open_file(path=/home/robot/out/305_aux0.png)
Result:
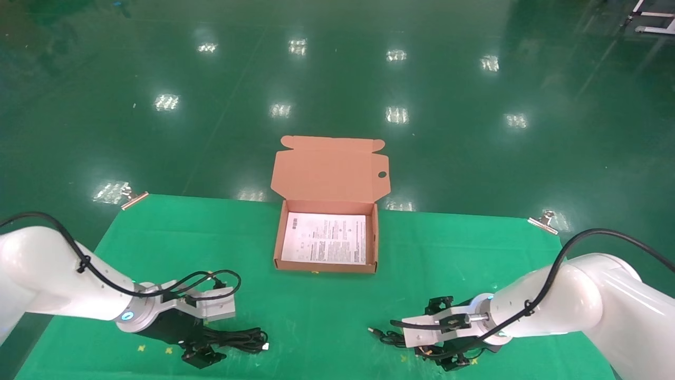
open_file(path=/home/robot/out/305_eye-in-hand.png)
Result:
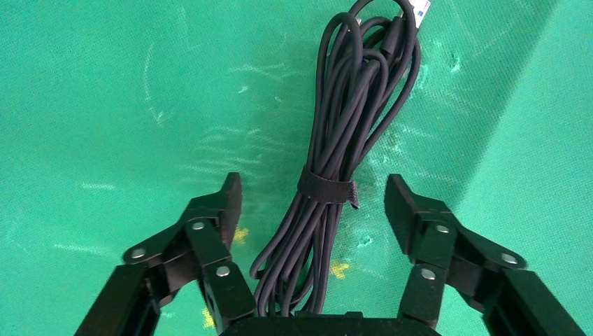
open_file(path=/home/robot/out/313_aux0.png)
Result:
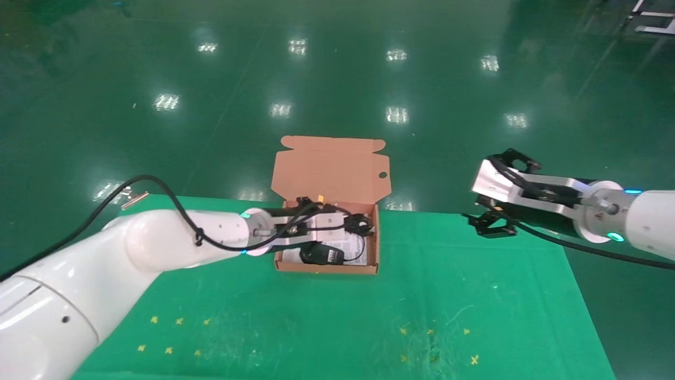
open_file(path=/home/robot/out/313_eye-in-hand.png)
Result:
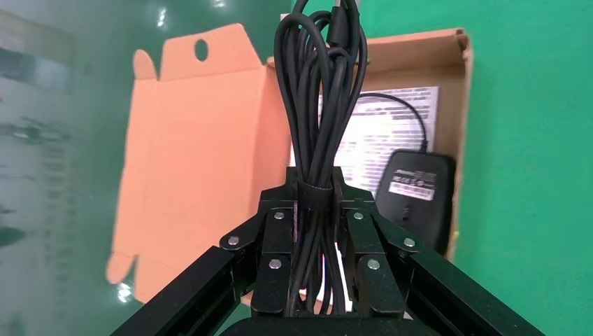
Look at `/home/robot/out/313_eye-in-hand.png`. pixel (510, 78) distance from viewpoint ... 21.1 cm
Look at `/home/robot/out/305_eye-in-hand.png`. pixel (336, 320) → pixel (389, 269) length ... 12.5 cm
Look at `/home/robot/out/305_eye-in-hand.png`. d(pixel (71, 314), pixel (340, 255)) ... 17.9 cm
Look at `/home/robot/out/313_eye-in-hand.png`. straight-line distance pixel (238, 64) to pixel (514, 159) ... 26.9 cm
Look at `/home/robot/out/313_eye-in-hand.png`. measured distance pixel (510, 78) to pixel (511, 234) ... 10.9 cm
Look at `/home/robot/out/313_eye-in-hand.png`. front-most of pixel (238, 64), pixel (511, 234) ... pixel (511, 234)
